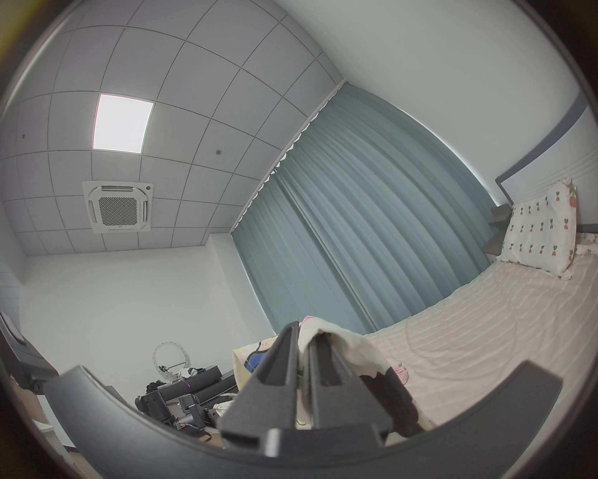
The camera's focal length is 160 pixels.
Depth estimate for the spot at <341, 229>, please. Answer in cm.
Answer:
176 centimetres
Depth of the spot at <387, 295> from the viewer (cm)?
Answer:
145 centimetres
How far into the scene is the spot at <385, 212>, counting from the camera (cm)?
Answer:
146 centimetres
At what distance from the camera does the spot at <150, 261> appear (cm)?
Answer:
215 centimetres
